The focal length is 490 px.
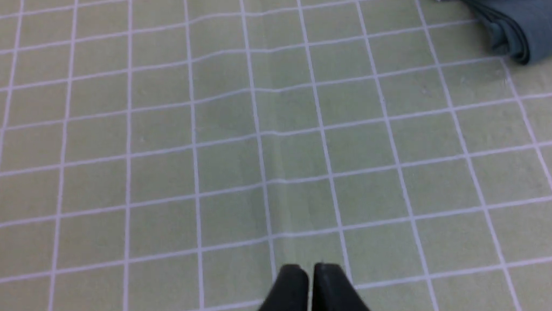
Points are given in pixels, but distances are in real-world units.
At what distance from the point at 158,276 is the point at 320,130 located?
15.1 cm

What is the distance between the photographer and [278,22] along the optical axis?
1.337 ft

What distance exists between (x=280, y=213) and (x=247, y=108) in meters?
0.089

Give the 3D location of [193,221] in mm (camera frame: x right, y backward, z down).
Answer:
(-56, -331, 45)

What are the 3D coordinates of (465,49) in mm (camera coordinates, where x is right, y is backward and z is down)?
(147, -376, -82)

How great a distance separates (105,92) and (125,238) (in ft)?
0.411

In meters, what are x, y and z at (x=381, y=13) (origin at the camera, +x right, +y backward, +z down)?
(0.087, -0.402, -0.116)

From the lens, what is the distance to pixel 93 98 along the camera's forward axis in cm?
38.9

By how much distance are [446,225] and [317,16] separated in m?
0.202

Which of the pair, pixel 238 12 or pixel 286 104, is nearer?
pixel 286 104

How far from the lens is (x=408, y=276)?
298mm

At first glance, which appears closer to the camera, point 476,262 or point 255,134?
point 476,262

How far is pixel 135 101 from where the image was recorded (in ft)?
1.261

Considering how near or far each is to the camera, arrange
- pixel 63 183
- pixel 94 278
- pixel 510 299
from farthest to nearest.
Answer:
pixel 63 183, pixel 94 278, pixel 510 299

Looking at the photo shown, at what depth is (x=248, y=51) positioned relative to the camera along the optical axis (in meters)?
0.395

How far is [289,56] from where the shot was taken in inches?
15.35

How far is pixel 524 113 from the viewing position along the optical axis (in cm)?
34.5

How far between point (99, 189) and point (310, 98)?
0.544 feet

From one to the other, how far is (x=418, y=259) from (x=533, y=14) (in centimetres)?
19.8

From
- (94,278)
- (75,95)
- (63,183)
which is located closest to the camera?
(94,278)

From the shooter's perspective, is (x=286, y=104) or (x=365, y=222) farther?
(x=286, y=104)

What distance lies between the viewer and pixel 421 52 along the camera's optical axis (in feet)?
1.244

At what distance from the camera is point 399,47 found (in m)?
0.383
